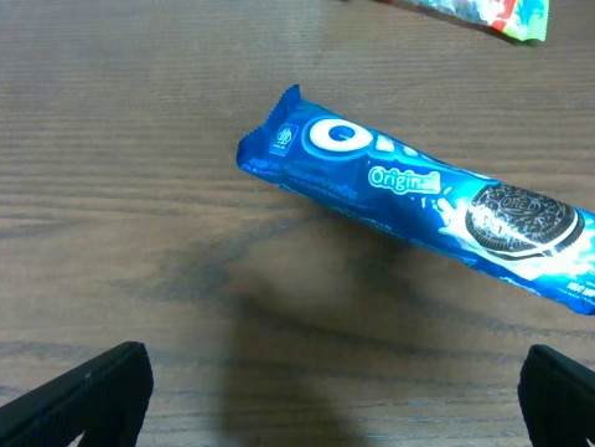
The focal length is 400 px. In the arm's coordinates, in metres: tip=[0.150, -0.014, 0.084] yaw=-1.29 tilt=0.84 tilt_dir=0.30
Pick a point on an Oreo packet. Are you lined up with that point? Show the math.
Oreo packet: pixel (542, 243)
Going straight down, the gripper lands at: (332, 377)
Error right in the image ≈ 0.087 m
Error up in the image ≈ 0.051 m
Image right, in the arm's axes = (cos(yaw), sin(yaw)) = (cos(-1.29), sin(-1.29)) = (0.277, -0.961)
Image up, in the arm's axes = (-sin(yaw), cos(yaw)) = (0.961, 0.277)
Move = error right × image right + error up × image up = 0.087 × (0.277, -0.961) + 0.051 × (0.961, 0.277) = (0.073, -0.069) m
Goal = tip + move = (0.150, -0.014) + (0.073, -0.069) = (0.223, -0.083) m
Length of the move = √(0.073² + (-0.069)²) = 0.100 m
Lined up (within 0.02 m)? 0.100 ≥ 0.02, so no
